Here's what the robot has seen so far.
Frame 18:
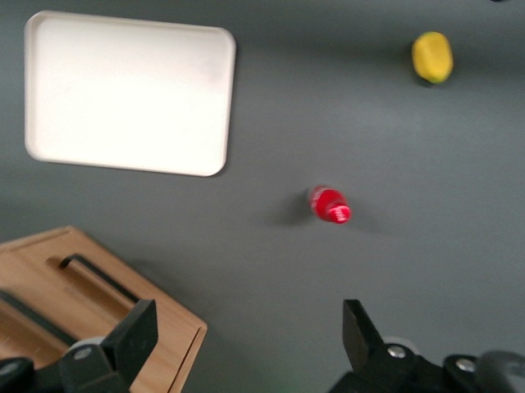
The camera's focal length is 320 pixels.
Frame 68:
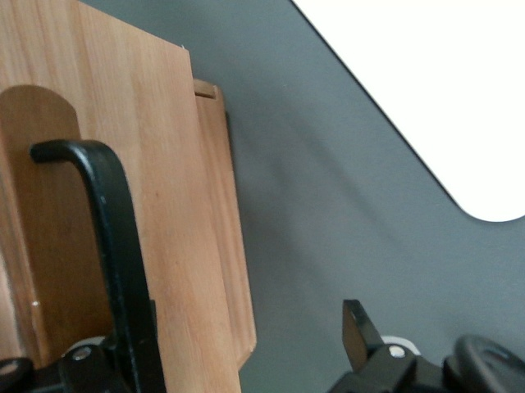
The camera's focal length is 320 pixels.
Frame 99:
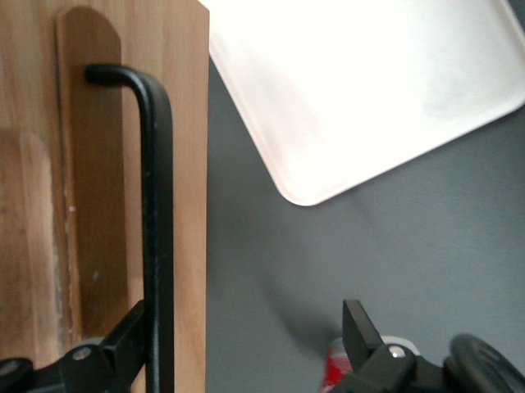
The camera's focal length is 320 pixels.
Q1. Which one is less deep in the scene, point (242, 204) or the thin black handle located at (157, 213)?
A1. The thin black handle located at (157, 213) is the nearer one.

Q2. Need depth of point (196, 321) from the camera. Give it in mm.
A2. The camera is 210 mm from point (196, 321).

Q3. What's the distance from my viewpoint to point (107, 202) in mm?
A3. Somewhere near 146 mm.

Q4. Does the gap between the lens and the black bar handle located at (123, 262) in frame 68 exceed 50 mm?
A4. Yes.

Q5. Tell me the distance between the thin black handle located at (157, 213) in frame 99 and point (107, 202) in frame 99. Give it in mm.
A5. It comes to 42 mm.

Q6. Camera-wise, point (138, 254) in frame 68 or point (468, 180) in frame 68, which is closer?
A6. Point (138, 254) in frame 68 is the nearer one.

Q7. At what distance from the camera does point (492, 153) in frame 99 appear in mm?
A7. Approximately 316 mm.

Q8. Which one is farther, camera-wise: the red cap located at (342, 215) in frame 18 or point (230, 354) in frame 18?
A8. Probably point (230, 354) in frame 18.

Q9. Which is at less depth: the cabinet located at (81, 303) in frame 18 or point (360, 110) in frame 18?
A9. Looks like the cabinet located at (81, 303) in frame 18.

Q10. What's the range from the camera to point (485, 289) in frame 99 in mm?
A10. Estimated at 336 mm.

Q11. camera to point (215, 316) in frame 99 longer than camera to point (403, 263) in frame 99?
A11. Yes.

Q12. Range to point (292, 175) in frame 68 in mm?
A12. Depth: 377 mm.

